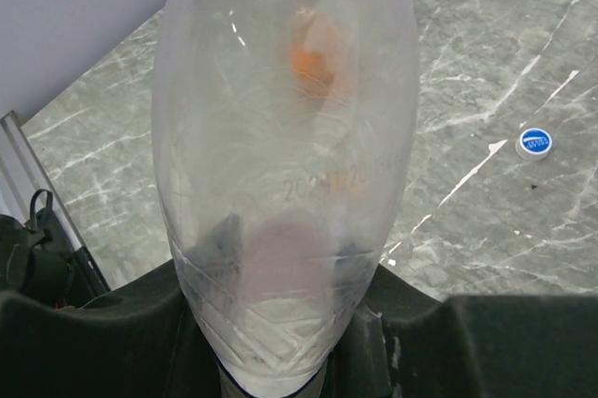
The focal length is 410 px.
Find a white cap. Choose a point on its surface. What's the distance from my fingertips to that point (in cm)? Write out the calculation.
Where the fingertips would meet: pixel (281, 226), depth ≈ 14.9 cm
White cap: pixel (534, 142), depth ≈ 40.5 cm
Forward = object depth - fingertip depth = 40.5 - 14.9 = 25.6 cm
Right of the fingertips ≈ 24.3 cm
Down from the fingertips ≈ -5.2 cm
Distance = √(forward² + right² + down²) = √(25.6² + 24.3² + (-5.2)²) = 35.7 cm
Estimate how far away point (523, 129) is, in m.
0.43
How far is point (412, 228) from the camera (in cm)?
41.6
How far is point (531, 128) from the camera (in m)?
0.42
